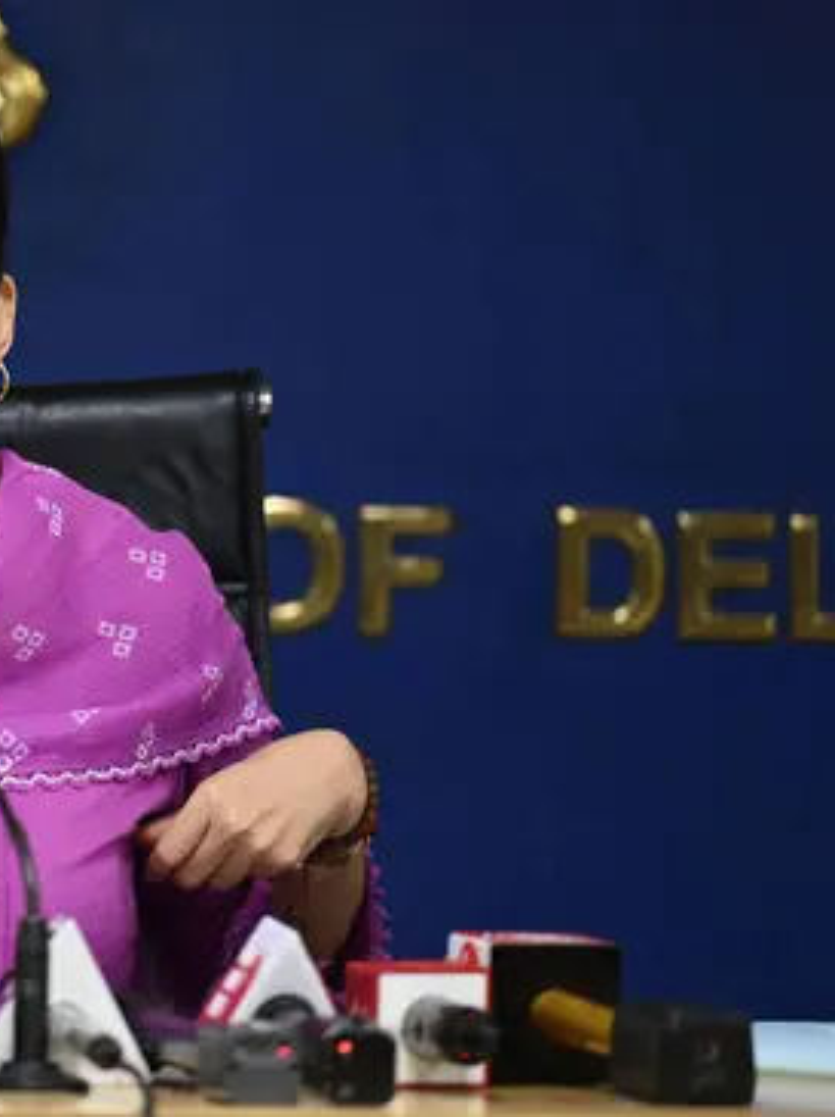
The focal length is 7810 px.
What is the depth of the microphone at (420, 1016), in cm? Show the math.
Opposite edges: (345, 1008), (489, 1008)
True span across the line of sight ~ 5.9 cm
Span in the image = 489 - 345 = 144 px
Depth = focal length * true span / span in the image = 7810 * 5.9 / 144 = 320.0 cm
